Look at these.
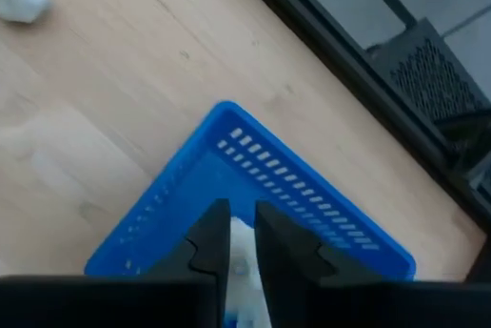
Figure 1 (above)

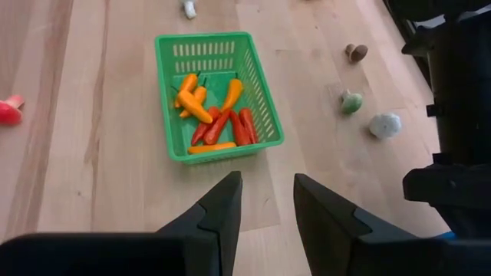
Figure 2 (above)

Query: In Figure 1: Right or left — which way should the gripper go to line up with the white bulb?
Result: Left.
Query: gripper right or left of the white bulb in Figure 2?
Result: Left.
